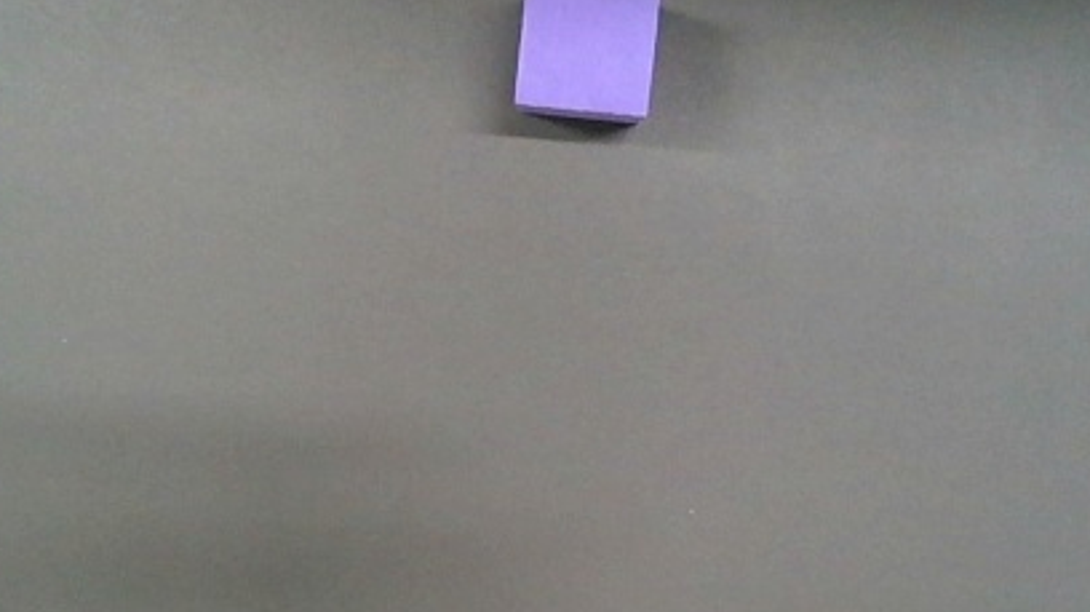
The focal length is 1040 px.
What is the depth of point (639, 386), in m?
0.553
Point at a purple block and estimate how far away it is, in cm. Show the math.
Pixel: (589, 28)
Endpoints: (523, 40), (653, 53)
Apparent span = sqrt((653 - 523)^2 + (53 - 40)^2) = 131 px
Physical span ≈ 5.9 cm
Depth = focal length * physical span / apparent span = 1040 * 5.9 / 131 = 46.8 cm
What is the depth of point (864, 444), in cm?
55.2
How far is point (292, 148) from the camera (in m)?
0.540
